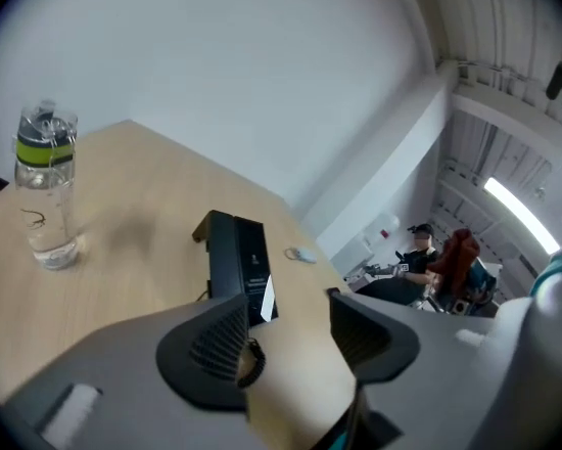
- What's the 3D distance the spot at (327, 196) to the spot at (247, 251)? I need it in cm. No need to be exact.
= 106
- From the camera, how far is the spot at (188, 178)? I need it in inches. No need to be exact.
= 17
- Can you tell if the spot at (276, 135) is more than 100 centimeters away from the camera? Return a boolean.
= false
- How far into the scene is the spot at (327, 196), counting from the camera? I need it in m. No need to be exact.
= 1.18
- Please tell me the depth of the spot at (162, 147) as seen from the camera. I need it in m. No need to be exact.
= 0.47
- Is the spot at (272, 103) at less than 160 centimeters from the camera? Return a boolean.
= true
